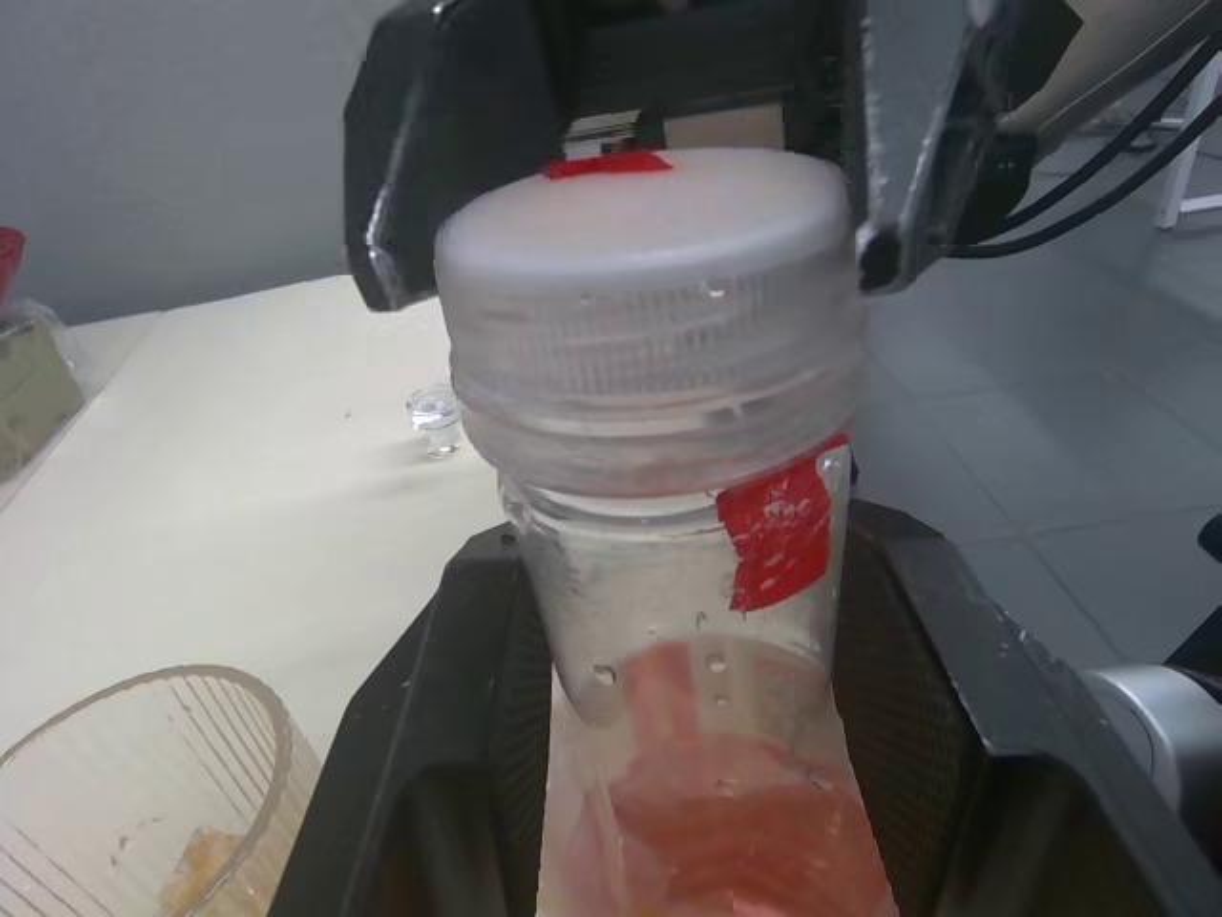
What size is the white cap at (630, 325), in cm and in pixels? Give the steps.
True span ≈ 3.2 cm
Opposite edges: (452, 345), (859, 301)
Span in pixels = sqrt((859 - 452)^2 + (345 - 301)^2) = 409 px
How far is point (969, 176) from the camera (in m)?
0.06
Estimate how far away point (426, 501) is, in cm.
36.3
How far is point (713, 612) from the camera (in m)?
0.07
